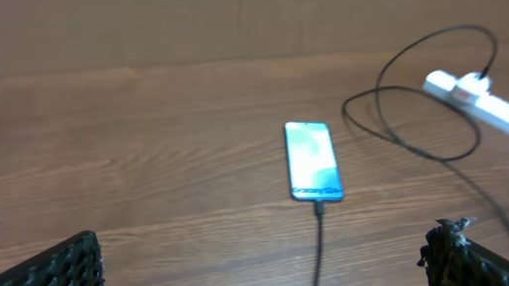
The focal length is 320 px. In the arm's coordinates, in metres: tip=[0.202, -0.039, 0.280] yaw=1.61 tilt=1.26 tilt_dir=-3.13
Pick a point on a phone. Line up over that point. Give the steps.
Phone: at (311, 163)
Where the gripper would land: below the image
Error right in the image ≈ 0.114 m
Error up in the image ≈ 0.279 m
Image right, in the arm's axes = (cos(yaw), sin(yaw)) = (cos(1.61), sin(1.61)) = (-0.039, 0.999)
Image up, in the arm's axes = (-sin(yaw), cos(yaw)) = (-0.999, -0.039)
Move = error right × image right + error up × image up = 0.114 × (-0.039, 0.999) + 0.279 × (-0.999, -0.039) = (-0.283, 0.103) m
Goal = tip + move = (0.202, -0.039) + (-0.283, 0.103) = (-0.081, 0.064) m
Distance to move = √((-0.283)² + 0.103²) = 0.301 m
Lined up to begin with (within 0.02 m)? 0.301 ≥ 0.02, so no
